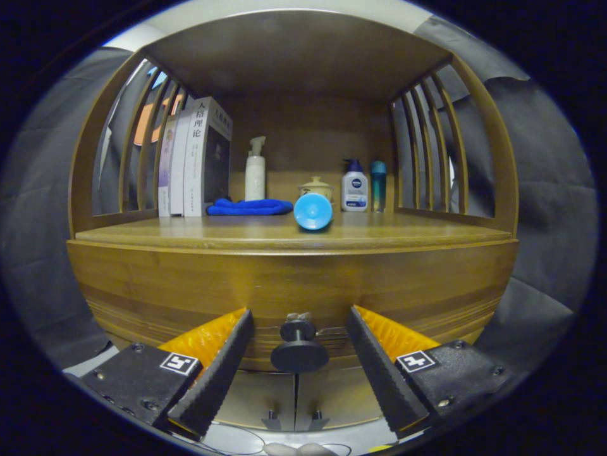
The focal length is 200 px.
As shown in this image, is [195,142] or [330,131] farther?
[330,131]

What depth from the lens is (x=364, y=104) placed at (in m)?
0.440

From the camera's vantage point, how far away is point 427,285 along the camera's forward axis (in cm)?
13.9

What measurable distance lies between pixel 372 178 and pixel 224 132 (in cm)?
37.3

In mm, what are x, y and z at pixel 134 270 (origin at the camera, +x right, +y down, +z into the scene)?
(-138, 39, 119)

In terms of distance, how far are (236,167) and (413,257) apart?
44.6cm

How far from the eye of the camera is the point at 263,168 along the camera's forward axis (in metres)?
0.426

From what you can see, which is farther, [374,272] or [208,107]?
[208,107]

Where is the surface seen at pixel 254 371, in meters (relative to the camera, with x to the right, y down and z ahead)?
(-0.047, 0.159, 0.144)

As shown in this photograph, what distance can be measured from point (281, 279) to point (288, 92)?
1.741 feet

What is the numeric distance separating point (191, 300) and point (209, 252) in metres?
0.049

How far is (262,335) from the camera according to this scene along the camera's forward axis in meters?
0.136

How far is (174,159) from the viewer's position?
0.294 m

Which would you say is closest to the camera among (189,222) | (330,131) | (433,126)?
(189,222)

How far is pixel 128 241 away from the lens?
12.2cm

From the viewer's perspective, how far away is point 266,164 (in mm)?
459

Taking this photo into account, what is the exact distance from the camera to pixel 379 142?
46.1 cm

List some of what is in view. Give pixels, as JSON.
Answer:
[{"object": "countertop", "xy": [294, 233]}]
